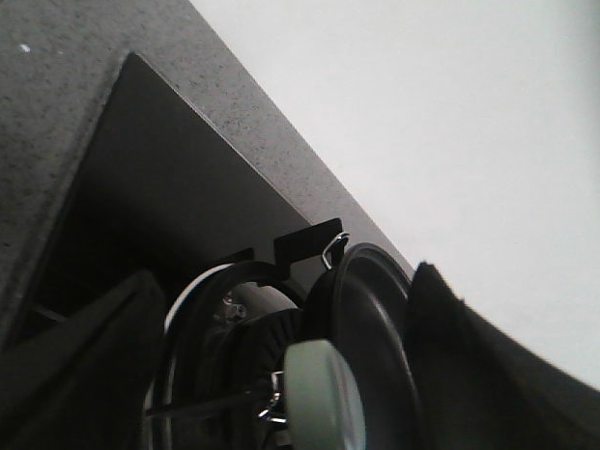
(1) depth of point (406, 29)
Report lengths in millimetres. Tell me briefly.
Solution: I'd say 360 mm.
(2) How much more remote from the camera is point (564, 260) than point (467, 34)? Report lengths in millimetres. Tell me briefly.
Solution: Roughly 249 mm farther from the camera.
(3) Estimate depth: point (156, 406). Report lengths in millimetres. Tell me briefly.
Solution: It's about 199 mm away.
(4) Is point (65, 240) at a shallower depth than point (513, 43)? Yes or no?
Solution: Yes
